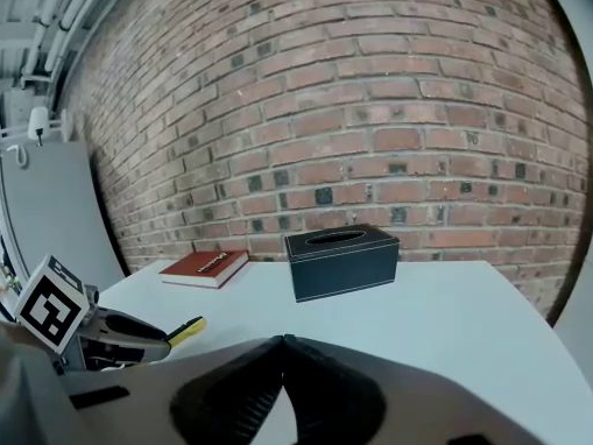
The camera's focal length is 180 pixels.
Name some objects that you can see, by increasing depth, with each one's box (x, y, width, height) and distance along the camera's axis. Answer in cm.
1. black tissue box: [285, 225, 115, 77], 28.9 cm
2. red book: [161, 250, 87, 39], 44.1 cm

